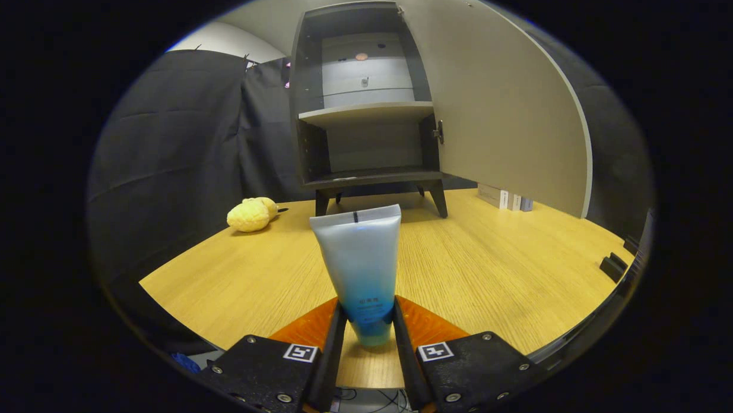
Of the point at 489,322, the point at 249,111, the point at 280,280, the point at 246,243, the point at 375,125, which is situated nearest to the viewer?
the point at 489,322

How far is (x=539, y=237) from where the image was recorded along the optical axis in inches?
11.08

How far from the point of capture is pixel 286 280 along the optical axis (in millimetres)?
251

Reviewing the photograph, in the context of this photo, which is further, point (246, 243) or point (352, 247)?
point (246, 243)

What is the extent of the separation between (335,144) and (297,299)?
0.566 metres

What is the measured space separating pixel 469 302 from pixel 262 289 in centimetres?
27.6

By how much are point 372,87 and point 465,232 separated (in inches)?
25.07

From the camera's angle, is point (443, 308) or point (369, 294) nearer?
point (369, 294)

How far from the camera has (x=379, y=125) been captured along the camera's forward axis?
578mm

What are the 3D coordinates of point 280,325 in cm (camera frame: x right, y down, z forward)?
(-9.7, 14.8, 16.0)

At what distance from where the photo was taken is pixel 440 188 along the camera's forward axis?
0.445 metres

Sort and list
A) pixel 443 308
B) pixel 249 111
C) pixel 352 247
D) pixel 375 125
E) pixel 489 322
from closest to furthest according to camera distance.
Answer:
pixel 352 247, pixel 489 322, pixel 443 308, pixel 375 125, pixel 249 111

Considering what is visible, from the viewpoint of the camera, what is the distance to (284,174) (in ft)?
2.939

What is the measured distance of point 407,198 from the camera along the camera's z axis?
0.710 meters

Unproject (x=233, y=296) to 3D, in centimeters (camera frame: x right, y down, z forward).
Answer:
(-19.5, 14.5, 20.3)

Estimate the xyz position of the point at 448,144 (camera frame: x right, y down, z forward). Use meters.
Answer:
(0.160, -0.142, 0.340)

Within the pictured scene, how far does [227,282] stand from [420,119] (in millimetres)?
640

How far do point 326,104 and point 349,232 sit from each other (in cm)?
70.9

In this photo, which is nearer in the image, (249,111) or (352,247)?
(352,247)

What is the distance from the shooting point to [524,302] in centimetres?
14.3

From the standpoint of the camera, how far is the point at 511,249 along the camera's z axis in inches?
10.60

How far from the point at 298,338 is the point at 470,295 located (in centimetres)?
20.2

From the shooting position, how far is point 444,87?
284 mm
